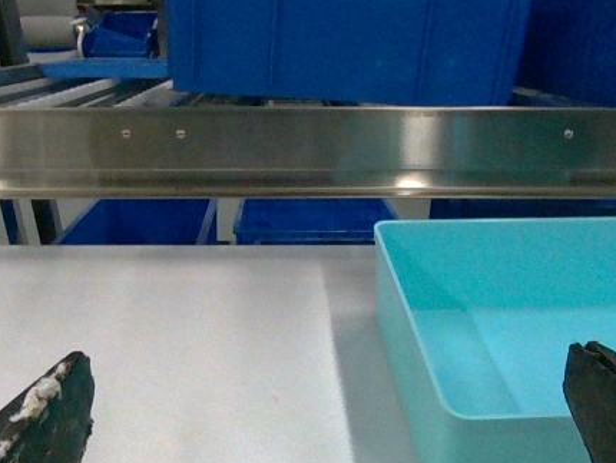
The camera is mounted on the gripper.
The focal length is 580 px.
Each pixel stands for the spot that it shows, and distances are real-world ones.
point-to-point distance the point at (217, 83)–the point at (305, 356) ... 0.41 meters
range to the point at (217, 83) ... 0.76 meters
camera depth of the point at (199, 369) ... 0.51 meters
